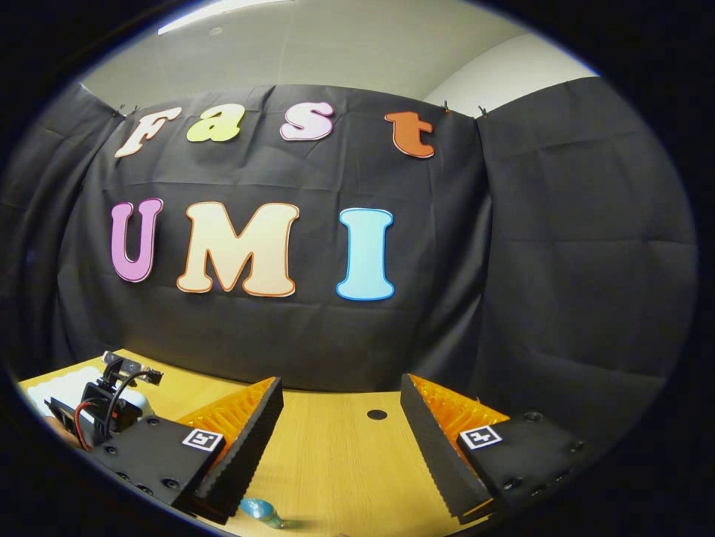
Verify: the spot at pixel column 433, row 117 has smaller depth from the camera than the spot at pixel column 342, row 286. True or false?
false

how far away is the spot at pixel column 518, row 296 from the camera in this shot
A rough figure will do. Write numbers in words.
sixty-nine centimetres

How far is the spot at pixel column 214, row 273 from where the picture was taken? A rough figure will do. Write numbers in words.
sixty-one centimetres

How far is it from the spot at pixel column 478, row 279 over to the spot at pixel column 342, row 286? A rough figure will do. Write numbers in words.
fifty-two centimetres

